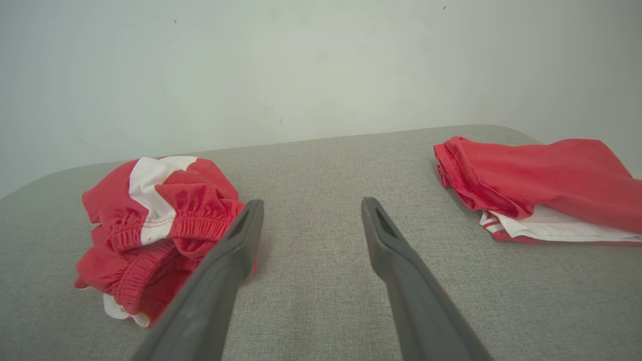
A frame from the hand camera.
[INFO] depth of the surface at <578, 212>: 0.208 m
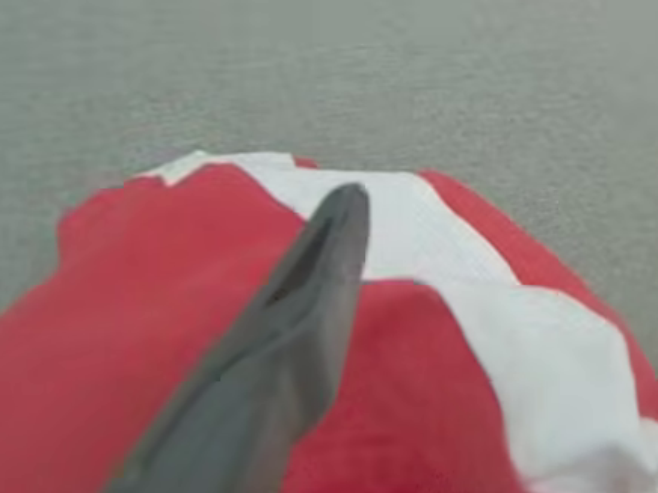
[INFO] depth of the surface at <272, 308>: 0.088 m
